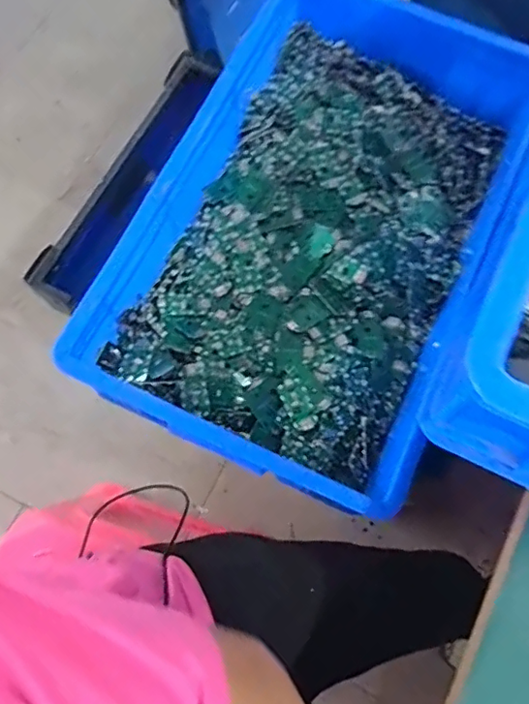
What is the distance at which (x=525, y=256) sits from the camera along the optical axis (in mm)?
292

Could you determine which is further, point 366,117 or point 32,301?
point 32,301

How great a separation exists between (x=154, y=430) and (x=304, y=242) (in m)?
0.549

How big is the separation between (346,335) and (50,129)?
3.325 ft

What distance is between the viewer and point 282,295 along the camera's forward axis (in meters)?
0.709

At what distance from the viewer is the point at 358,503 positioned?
54.8 centimetres

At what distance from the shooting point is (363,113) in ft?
2.546

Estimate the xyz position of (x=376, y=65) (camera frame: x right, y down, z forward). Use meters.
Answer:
(0.162, -0.412, 0.811)

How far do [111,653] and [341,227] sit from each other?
0.607m

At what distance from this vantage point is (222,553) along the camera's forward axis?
1.819 feet

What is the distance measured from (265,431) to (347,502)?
0.457 feet

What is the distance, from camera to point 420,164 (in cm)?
79.8

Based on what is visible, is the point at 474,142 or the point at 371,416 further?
the point at 474,142

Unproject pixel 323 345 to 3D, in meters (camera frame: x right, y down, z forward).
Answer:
(0.073, -0.008, 0.680)

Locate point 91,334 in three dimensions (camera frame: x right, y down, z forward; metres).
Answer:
(-0.191, -0.018, 0.612)

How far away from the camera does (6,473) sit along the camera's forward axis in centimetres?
106.5

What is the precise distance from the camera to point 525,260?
29.0 centimetres

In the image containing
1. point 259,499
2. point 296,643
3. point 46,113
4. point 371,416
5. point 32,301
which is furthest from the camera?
point 46,113

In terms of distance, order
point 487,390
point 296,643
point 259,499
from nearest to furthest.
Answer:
point 487,390 < point 296,643 < point 259,499

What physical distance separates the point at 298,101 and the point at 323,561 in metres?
0.609

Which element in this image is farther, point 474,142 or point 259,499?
point 259,499

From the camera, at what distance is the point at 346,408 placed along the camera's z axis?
2.164 feet

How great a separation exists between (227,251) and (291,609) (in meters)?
0.435
